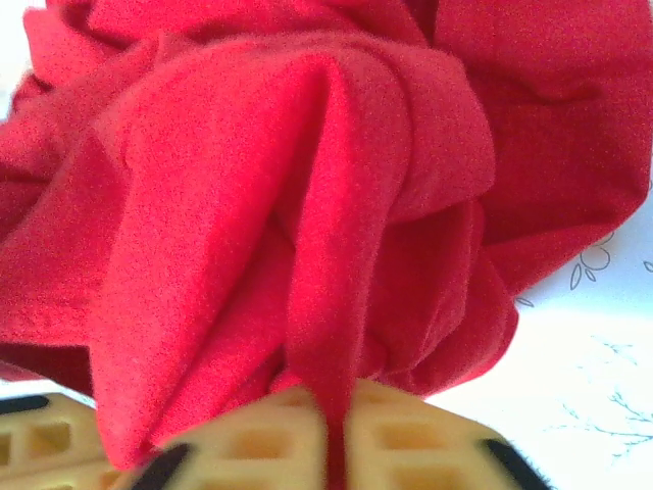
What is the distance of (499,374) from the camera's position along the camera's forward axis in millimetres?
164

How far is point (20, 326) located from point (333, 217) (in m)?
0.11

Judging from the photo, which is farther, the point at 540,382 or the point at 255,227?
the point at 540,382

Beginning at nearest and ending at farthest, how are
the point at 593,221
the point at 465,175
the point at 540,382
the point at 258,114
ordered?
the point at 258,114
the point at 465,175
the point at 593,221
the point at 540,382

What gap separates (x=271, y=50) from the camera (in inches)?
3.33

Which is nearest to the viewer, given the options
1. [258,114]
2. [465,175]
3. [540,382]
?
[258,114]

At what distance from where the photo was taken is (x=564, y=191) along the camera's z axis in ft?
0.47

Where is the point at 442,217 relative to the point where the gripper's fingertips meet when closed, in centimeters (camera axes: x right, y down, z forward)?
(3.3, -4.4, 2.6)

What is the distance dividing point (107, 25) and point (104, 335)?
0.18 m

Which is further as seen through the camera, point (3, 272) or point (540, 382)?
point (540, 382)

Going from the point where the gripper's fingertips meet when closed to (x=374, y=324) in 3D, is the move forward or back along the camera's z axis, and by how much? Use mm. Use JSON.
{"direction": "forward", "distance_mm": 19}

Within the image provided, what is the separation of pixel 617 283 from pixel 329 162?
13.3 centimetres

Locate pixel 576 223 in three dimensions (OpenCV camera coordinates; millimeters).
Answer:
(87, -8, 138)

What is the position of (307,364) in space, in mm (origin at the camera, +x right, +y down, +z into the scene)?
(-4, 23, 76)

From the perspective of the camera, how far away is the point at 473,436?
64mm

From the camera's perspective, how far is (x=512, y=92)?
0.15m

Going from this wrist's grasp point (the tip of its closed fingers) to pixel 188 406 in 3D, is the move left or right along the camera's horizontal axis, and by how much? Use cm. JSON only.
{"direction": "left", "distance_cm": 3.4}

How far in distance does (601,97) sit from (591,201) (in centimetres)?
3.5

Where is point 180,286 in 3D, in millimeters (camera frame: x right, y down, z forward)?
(-32, 9, 84)

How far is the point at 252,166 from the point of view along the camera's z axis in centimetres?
7.8

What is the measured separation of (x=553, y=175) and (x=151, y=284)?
0.459 ft

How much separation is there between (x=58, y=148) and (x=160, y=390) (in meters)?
0.16

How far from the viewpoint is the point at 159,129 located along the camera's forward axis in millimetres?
91

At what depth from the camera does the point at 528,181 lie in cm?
15.0

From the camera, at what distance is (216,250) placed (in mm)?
81

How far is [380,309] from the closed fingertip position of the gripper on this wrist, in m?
0.03

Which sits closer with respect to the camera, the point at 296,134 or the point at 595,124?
the point at 296,134
